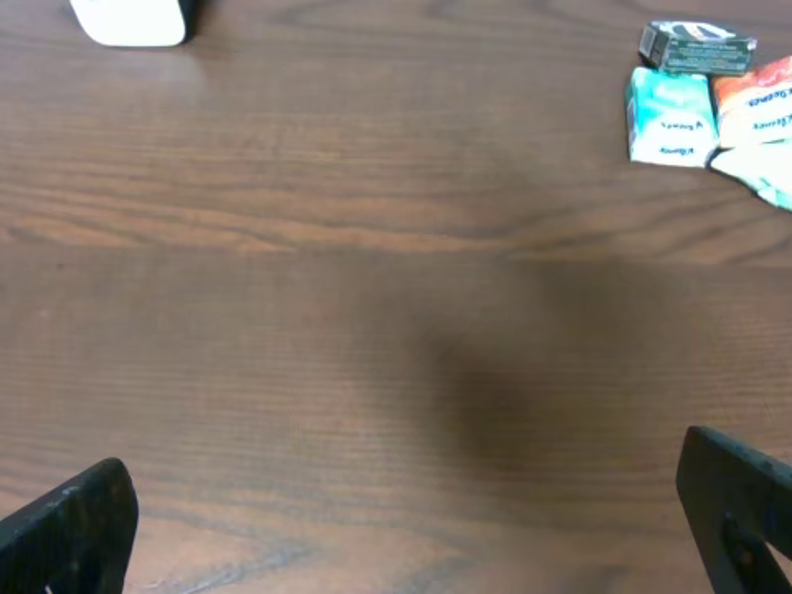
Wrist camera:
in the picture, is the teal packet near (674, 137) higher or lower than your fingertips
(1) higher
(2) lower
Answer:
(1)
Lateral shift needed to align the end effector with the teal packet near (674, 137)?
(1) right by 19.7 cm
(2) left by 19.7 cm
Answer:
(1)
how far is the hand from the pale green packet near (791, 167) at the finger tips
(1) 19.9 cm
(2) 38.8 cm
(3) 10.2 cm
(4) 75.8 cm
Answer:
(2)
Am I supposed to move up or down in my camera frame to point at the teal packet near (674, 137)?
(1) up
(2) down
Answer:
(1)
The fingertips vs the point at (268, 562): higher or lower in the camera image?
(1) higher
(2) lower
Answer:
(1)
